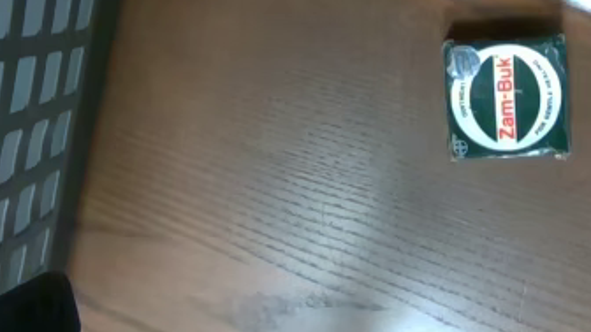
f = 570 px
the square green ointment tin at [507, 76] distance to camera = 29.3 cm
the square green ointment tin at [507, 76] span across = 6.0 cm
